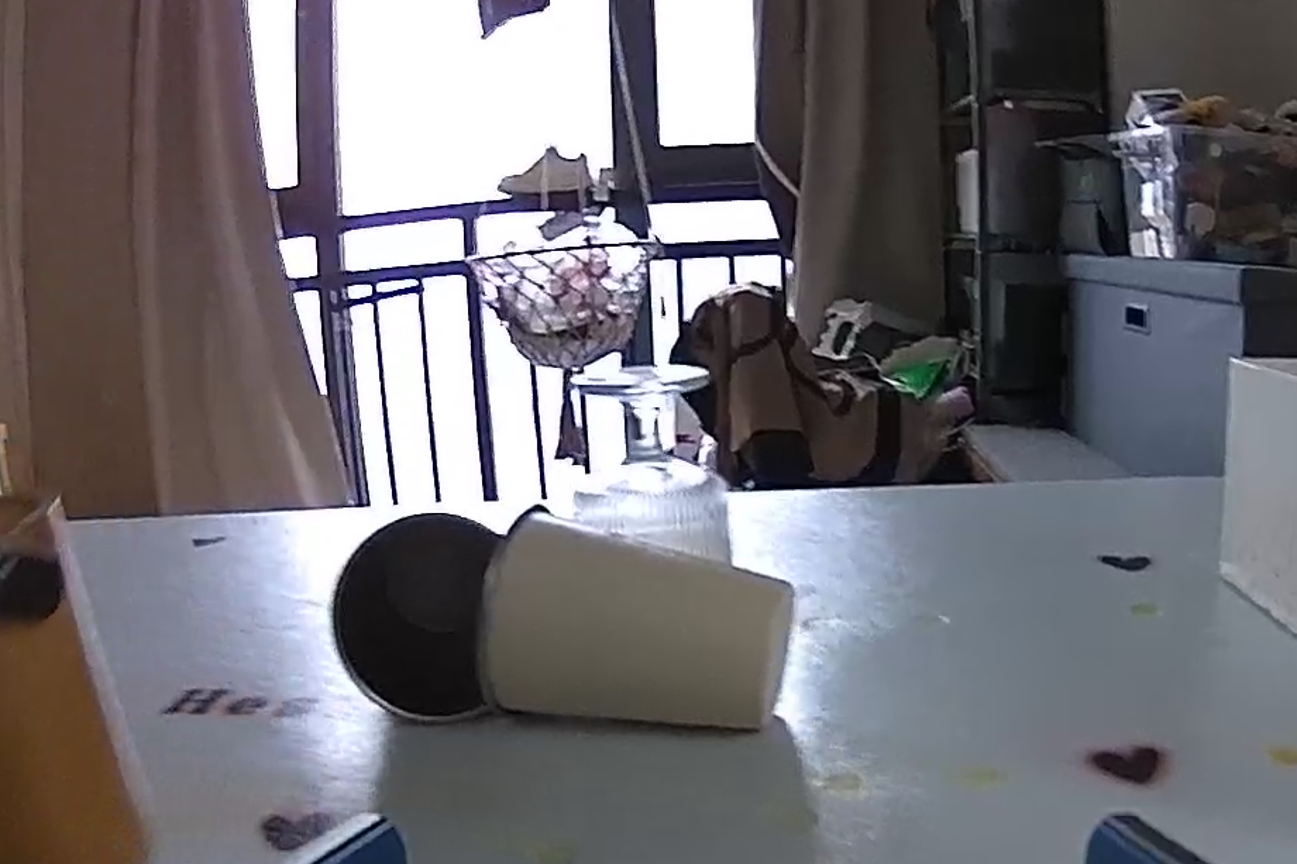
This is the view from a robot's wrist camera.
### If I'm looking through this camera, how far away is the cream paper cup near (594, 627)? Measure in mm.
It's roughly 358 mm from the lens.

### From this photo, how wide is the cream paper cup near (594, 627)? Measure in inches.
Maybe 2.5 in.

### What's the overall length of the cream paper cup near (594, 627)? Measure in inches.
About 4.2 in.

